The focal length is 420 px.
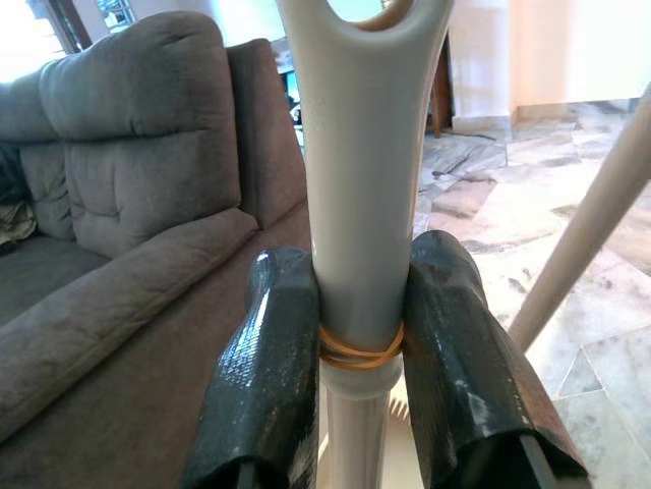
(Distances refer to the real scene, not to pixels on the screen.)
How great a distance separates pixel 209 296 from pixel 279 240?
0.658ft

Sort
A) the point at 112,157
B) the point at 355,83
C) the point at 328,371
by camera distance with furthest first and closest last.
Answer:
the point at 112,157, the point at 328,371, the point at 355,83

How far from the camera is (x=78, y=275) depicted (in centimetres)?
98.2

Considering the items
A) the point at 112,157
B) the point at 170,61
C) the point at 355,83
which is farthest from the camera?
the point at 112,157

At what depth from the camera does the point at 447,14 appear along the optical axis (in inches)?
2.56

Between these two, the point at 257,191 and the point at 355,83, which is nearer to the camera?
the point at 355,83

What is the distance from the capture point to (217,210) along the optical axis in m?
0.851

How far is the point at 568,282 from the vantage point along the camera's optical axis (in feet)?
0.544

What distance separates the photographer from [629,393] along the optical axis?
85.6 cm

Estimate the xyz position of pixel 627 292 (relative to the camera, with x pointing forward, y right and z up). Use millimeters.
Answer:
(1080, 783, -130)

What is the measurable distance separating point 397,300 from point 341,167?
0.102ft

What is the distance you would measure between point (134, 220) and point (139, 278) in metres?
0.224

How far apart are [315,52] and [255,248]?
2.724 feet

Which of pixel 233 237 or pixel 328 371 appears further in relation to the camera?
pixel 233 237

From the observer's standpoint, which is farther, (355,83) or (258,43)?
(258,43)

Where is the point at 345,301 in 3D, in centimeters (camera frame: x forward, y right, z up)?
(8.3, 0.3, -1.1)

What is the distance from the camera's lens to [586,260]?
0.154m

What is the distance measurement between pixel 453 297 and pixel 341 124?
36 millimetres

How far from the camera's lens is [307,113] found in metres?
0.069

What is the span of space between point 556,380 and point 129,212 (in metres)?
1.023

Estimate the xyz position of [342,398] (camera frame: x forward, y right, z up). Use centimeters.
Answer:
(10.4, 0.4, -3.9)

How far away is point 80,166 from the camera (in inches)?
42.68

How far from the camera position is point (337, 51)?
5.9cm
